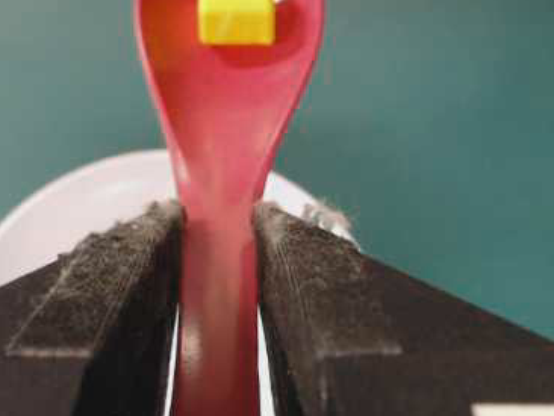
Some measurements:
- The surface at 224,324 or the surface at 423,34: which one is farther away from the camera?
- the surface at 423,34
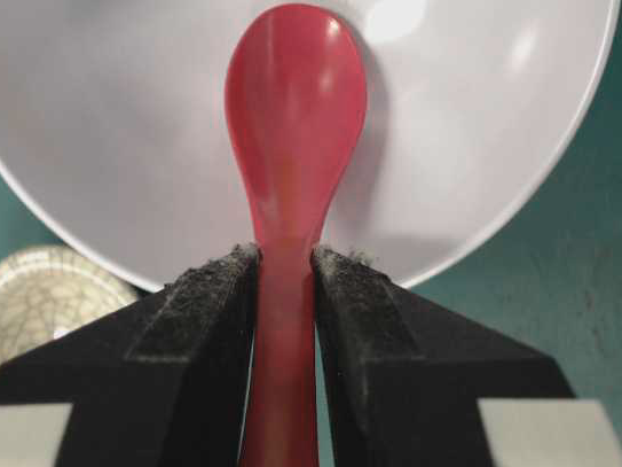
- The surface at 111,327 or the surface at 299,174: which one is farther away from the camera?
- the surface at 299,174
